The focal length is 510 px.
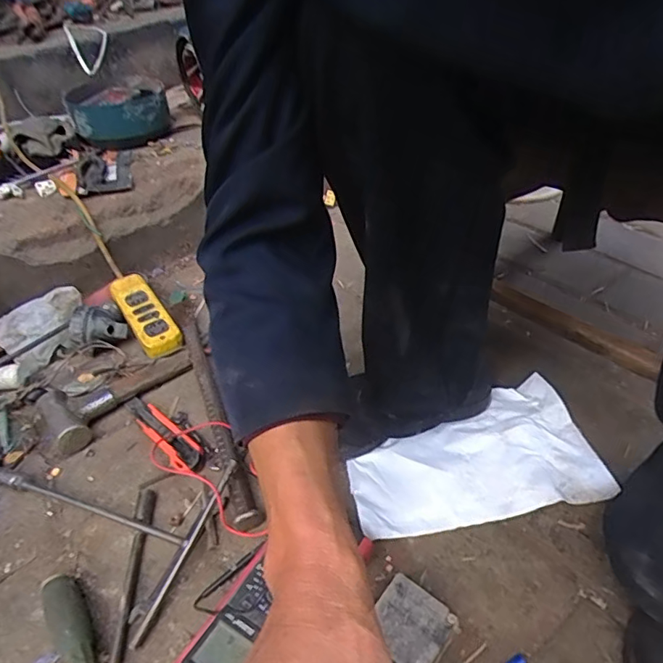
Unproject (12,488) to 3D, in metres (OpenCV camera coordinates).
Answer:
(-0.381, 0.188, 0.610)

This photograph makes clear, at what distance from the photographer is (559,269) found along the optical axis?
2.800 ft

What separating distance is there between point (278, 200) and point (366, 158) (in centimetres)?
5.9

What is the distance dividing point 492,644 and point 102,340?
64.3 cm

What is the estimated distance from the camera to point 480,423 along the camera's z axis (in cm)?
61.5

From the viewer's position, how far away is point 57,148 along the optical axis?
1016 millimetres

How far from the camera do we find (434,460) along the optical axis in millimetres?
578

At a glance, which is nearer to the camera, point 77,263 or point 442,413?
point 442,413

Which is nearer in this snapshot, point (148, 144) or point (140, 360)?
point (140, 360)

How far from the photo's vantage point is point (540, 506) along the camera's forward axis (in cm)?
52.0

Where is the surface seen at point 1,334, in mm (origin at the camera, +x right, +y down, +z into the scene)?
(-511, 5, 790)

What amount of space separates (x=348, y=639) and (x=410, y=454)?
366mm

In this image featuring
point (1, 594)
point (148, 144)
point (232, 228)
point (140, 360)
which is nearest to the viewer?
point (232, 228)

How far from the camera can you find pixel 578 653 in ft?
1.38

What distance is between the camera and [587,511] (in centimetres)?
51.8

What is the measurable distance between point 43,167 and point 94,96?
0.22 m

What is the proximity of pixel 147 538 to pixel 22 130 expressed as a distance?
86.5cm

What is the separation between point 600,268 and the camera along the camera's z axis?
84.0 cm

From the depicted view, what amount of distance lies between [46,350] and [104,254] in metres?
0.20

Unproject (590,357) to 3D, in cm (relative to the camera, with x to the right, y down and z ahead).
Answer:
(35.4, 3.6, 69.8)

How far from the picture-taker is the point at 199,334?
0.80 m

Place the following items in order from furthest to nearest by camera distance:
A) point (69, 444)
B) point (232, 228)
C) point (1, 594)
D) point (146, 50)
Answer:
point (146, 50), point (69, 444), point (1, 594), point (232, 228)

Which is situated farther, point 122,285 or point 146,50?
point 146,50
